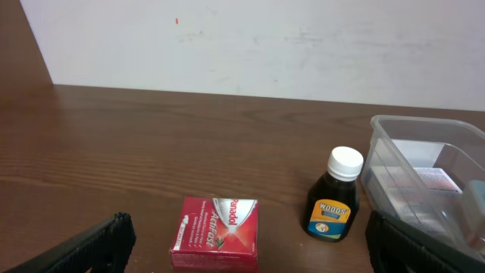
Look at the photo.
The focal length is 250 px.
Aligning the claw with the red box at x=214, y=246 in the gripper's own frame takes 3 cm to the left and 13 cm down.
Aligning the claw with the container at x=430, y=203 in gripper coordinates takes 18 cm to the right and 9 cm down.
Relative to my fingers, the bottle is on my right.
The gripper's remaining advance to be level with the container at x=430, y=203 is 11 cm.
